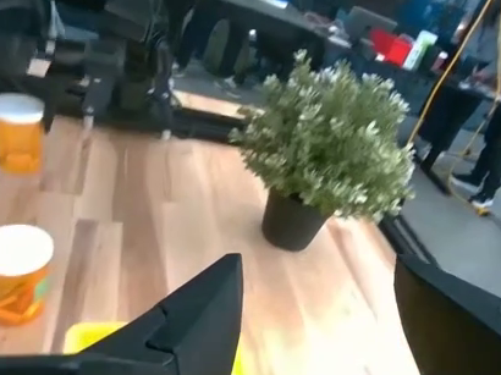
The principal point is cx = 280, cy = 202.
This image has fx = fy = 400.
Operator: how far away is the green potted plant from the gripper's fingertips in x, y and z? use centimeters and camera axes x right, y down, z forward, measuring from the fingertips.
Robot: (2.6, -6.2, 28.3)
